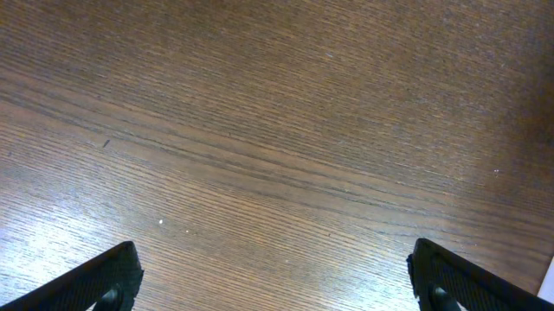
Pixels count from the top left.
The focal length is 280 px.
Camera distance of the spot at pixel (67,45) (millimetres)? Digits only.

164

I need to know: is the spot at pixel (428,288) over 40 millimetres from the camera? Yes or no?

Yes.

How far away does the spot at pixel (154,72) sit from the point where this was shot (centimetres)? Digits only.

16.6

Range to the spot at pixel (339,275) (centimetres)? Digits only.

18.4

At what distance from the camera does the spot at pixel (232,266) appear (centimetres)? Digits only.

18.4

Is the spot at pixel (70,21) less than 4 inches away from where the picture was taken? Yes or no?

No.

